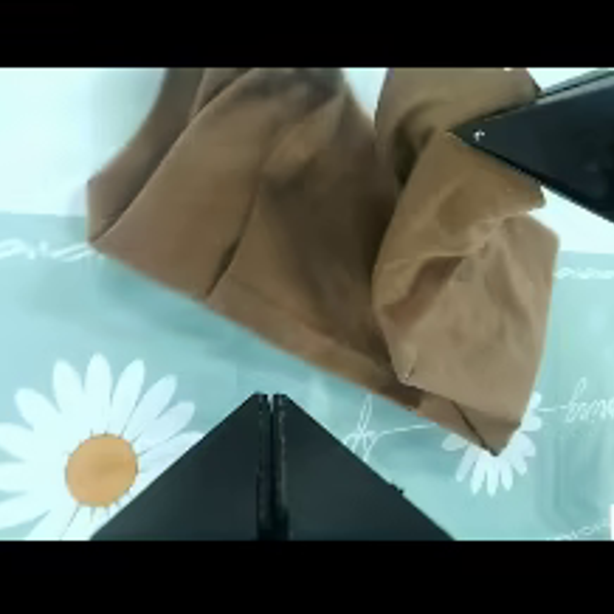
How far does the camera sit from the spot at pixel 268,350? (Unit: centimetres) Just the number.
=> 40.4
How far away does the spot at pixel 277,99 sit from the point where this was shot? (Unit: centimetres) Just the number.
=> 39.2
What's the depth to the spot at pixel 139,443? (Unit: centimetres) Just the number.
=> 35.3
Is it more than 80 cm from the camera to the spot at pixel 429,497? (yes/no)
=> no
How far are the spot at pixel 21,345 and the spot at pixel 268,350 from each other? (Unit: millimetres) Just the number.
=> 142
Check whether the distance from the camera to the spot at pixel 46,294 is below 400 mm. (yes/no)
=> yes
